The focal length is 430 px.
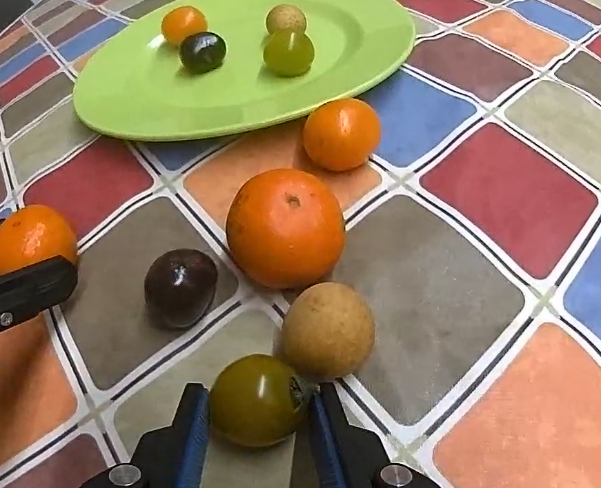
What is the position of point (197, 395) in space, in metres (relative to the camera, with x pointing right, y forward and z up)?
(-0.028, 0.108, -0.041)

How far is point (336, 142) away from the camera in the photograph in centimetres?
16.7

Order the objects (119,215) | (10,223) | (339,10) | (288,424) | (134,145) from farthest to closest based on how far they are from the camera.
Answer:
(339,10)
(134,145)
(119,215)
(10,223)
(288,424)

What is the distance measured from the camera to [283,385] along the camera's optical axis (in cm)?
11.1

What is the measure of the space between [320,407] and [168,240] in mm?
101

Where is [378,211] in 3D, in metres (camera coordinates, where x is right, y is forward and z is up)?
(0.031, 0.169, 0.013)

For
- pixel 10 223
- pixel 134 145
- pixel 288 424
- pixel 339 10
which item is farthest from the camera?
pixel 339 10

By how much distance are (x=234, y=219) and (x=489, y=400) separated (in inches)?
3.99

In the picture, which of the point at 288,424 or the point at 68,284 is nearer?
the point at 288,424

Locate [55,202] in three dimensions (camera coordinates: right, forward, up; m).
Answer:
(-0.129, 0.199, 0.025)

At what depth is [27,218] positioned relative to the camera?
0.486 feet

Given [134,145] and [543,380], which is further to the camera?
[134,145]

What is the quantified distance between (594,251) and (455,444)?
0.331ft

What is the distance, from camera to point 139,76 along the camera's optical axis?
0.253 meters

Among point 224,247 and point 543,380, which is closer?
point 543,380

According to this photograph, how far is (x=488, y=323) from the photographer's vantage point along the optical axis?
135 millimetres

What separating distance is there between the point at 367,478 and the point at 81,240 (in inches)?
6.39

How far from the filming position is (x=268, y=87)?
0.225m

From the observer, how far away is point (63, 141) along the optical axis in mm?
235

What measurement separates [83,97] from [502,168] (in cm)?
23.6

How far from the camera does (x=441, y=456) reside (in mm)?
111

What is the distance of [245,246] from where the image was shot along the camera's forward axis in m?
0.134

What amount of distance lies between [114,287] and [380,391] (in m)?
0.111
